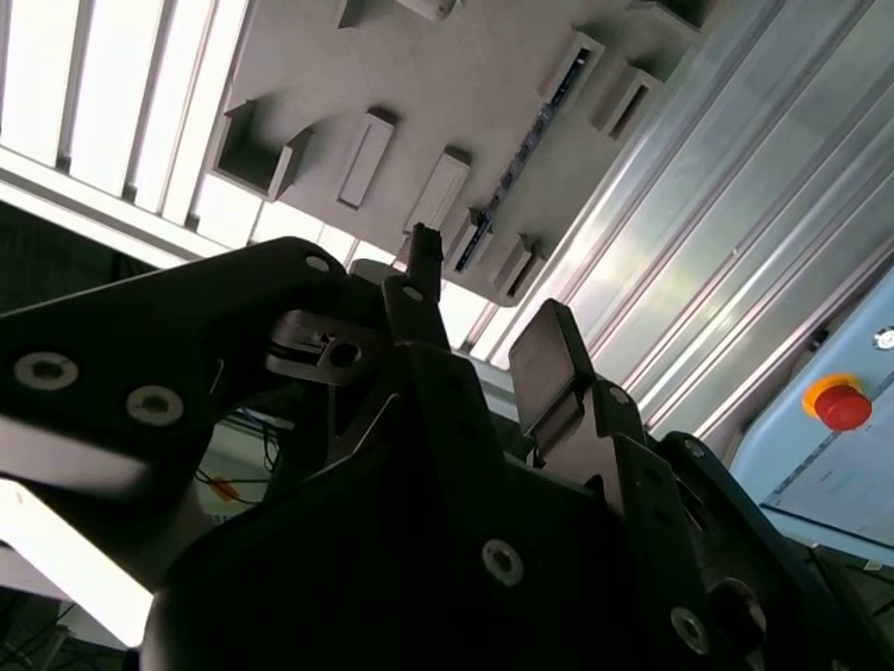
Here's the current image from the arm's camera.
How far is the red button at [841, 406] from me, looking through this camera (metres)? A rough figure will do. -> 0.35 m
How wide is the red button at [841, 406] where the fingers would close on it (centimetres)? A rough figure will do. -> 3 cm
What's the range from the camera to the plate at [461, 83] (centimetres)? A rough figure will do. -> 30 cm
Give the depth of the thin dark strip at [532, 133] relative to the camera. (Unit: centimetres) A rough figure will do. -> 31 cm
